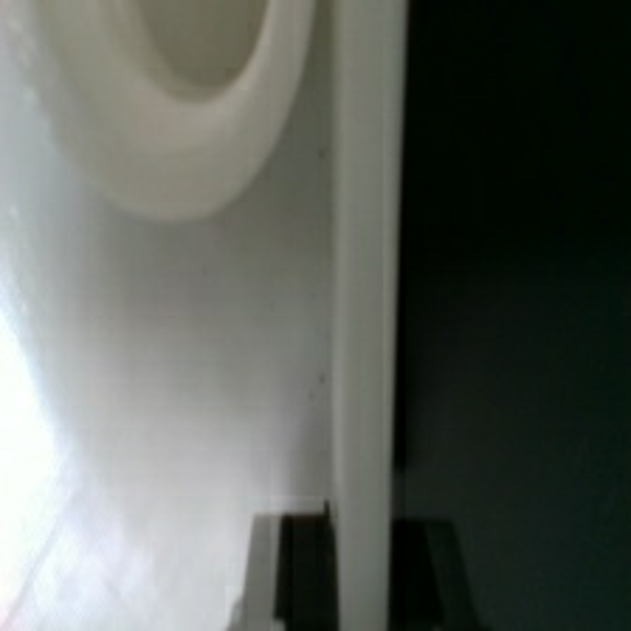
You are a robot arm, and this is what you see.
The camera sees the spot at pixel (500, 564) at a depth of 5.1 inches.
